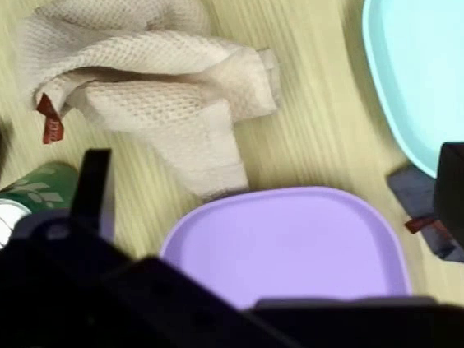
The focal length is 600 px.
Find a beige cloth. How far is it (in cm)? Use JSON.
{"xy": [158, 51], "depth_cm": 38.8}
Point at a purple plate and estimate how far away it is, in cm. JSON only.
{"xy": [289, 244], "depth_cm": 47.1}
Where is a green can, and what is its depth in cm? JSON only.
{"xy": [34, 192], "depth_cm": 40.8}
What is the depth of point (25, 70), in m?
0.406
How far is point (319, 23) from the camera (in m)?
0.448
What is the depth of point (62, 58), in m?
0.394
